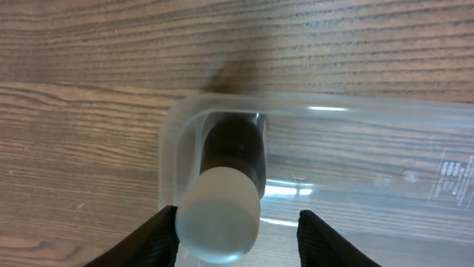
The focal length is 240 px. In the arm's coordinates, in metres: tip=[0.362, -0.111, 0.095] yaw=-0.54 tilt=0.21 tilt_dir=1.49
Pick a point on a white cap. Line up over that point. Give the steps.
White cap: pixel (222, 211)
Where the gripper would land: (235, 219)
Offset right in the image ≈ -0.002 m
Offset up in the image ≈ 0.014 m
Image right, in the arm's axes = (cos(yaw), sin(yaw)) = (cos(-0.54), sin(-0.54)) = (0.858, -0.514)
Image up, in the arm's axes = (-sin(yaw), cos(yaw)) = (0.514, 0.858)
Move = offset right × image right + offset up × image up = -0.002 × (0.858, -0.514) + 0.014 × (0.514, 0.858) = (0.005, 0.013) m
Target = tip + move = (0.362, -0.111) + (0.005, 0.013) = (0.367, -0.098) m
Length of the move = √(0.005² + 0.013²) = 0.014 m
Lined up before the move (within 0.02 m)? 0.014 < 0.02, so yes
